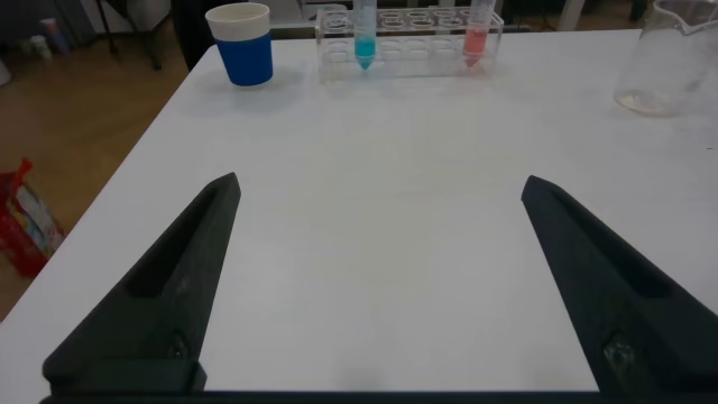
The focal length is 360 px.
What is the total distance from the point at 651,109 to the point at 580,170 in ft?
0.49

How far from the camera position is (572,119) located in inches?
16.39

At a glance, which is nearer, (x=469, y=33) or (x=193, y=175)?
(x=193, y=175)

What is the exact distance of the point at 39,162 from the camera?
1610 mm

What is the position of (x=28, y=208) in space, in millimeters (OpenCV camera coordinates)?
(-950, 21, 1049)

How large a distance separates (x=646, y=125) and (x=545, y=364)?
1.112 feet

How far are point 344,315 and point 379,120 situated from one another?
0.25m

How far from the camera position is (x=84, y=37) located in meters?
2.66

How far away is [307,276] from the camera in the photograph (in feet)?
0.88

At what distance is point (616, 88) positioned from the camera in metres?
0.44

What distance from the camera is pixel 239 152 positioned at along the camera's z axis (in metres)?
0.38

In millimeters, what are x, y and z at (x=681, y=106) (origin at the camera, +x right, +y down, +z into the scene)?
(369, -106, 402)

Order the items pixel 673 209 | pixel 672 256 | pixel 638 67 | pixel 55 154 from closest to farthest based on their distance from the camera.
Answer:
pixel 672 256 → pixel 673 209 → pixel 638 67 → pixel 55 154

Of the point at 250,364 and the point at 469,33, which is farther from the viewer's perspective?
the point at 469,33

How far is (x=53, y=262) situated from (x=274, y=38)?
1.96 meters

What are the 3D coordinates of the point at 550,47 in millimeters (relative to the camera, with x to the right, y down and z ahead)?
(313, -243, 570)

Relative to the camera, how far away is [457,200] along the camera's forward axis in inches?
12.74

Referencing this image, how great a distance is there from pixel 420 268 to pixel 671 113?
37.3 centimetres

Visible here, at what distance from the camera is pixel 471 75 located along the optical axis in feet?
1.65

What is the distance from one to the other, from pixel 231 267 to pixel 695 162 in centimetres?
44.7

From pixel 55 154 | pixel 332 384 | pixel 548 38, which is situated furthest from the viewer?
pixel 55 154

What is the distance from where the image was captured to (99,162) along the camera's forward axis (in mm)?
1596

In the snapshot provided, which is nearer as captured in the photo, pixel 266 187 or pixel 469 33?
pixel 266 187
